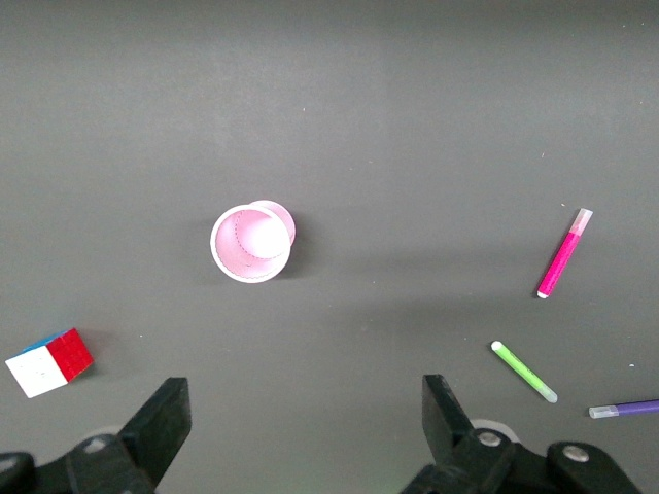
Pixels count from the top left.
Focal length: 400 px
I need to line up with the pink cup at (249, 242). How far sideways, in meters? Close to 0.103 meters to the left.
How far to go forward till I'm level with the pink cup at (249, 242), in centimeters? 38.4 centimeters.
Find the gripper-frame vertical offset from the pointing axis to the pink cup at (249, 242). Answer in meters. Move 0.041 meters up.
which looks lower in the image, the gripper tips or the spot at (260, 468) The spot at (260, 468) is lower in the image.
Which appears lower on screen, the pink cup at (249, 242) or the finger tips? In the shot, the finger tips appear lower than the pink cup at (249, 242).
